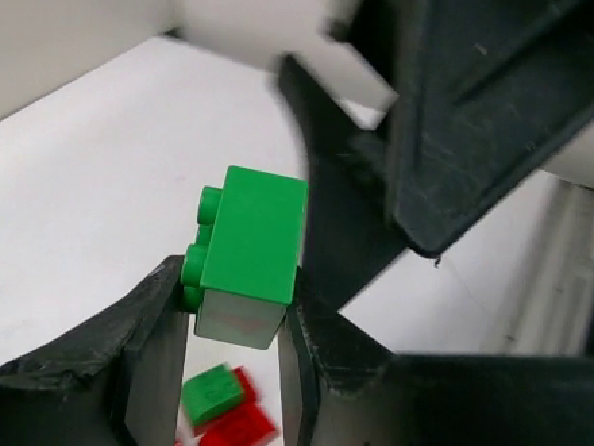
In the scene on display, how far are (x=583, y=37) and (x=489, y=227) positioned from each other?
0.538 meters

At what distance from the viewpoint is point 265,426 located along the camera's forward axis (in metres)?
0.429

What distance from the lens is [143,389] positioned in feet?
0.293

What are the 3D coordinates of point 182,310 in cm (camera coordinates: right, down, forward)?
(-2.8, 2.1, 12.9)

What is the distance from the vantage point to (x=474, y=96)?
0.120m

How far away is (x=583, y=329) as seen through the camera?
0.550m

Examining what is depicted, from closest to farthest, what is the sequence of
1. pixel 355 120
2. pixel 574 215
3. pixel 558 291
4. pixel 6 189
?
pixel 355 120
pixel 558 291
pixel 6 189
pixel 574 215

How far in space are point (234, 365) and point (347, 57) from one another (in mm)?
539

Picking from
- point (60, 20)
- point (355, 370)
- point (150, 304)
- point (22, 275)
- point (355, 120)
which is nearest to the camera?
point (355, 370)

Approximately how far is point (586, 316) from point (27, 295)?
570 mm

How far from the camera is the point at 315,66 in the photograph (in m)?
0.875

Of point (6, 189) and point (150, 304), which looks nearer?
point (150, 304)

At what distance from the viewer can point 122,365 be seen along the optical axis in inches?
3.05

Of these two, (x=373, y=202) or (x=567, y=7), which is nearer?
(x=567, y=7)

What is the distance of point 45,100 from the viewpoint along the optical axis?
0.777 m

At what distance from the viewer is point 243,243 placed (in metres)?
0.112

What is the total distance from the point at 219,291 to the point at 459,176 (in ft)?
0.182

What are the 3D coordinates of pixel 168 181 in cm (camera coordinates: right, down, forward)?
(-16.3, -5.2, 65.8)

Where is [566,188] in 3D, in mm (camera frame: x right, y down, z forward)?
(349, -45, 717)

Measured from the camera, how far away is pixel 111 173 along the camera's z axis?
66.5 centimetres

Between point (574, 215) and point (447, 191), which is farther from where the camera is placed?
point (574, 215)

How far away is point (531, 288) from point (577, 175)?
0.245 metres
